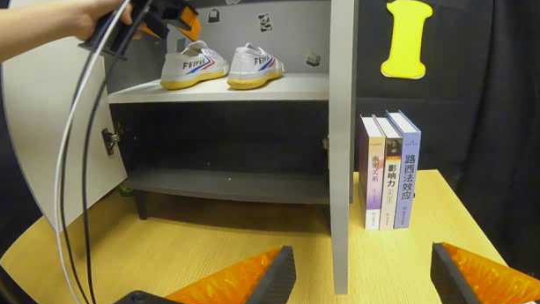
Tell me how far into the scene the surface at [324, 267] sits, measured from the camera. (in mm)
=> 467 mm, roughly.
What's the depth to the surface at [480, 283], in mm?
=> 78 mm from the camera.
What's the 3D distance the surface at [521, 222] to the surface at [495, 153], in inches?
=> Just about 12.0 in.
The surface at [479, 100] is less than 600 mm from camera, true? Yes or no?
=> no
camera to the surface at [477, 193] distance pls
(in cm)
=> 85.4 cm, roughly.
